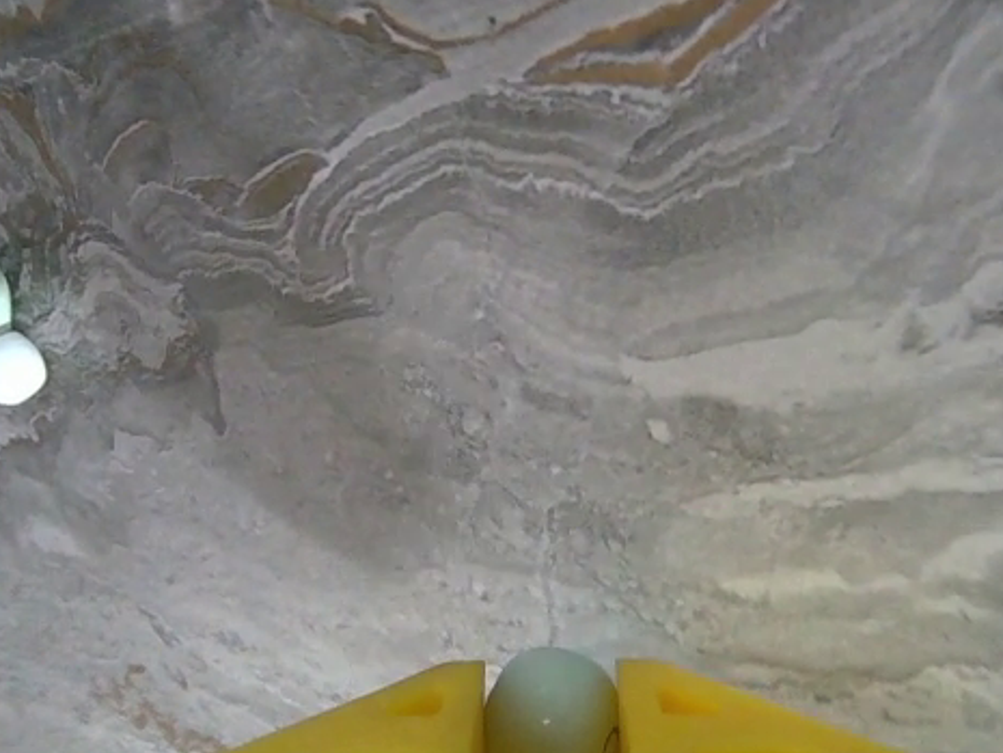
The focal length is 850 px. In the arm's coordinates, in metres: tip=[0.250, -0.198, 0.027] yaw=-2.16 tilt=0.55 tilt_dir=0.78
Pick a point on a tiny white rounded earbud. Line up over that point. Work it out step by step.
Tiny white rounded earbud: pixel (551, 745)
Spot straight below the gripper: (609, 637)
Gap right in the picture ~ 0.006 m (measured parallel to the ground, though from here the point appears left of the landing spot)
Gap up in the picture ~ 0.005 m (measured parallel to the ground, though from here the point appears below the landing spot)
Picture right, in the arm's axes = (cos(yaw), sin(yaw)) = (cos(-2.16), sin(-2.16)) = (-0.556, -0.831)
Picture up, in the arm's axes = (-sin(yaw), cos(yaw)) = (0.831, -0.556)
Move = gap right * picture right + gap up * picture up = 0.006 * (-0.556, -0.831) + 0.005 * (0.831, -0.556) = (0.001, -0.008) m
Goal = tip + move = (0.250, -0.198) + (0.001, -0.008) = (0.251, -0.206) m
Length of the move = sqrt(0.001**2 + (-0.008)**2) = 0.008 m
Already lined up (within 0.02 m)? 0.008 < 0.02, so yes
